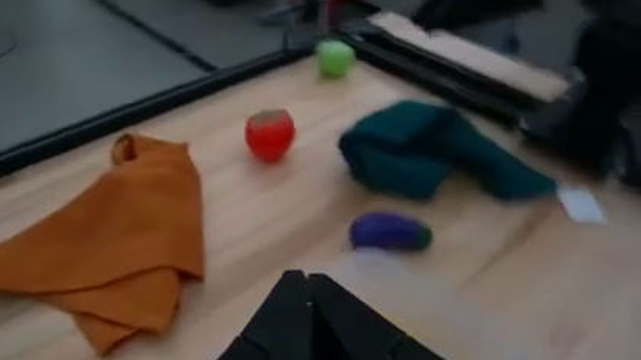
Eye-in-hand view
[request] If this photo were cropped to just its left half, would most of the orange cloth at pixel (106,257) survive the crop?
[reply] Yes.
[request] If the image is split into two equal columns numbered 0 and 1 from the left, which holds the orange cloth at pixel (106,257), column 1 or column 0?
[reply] Column 0.
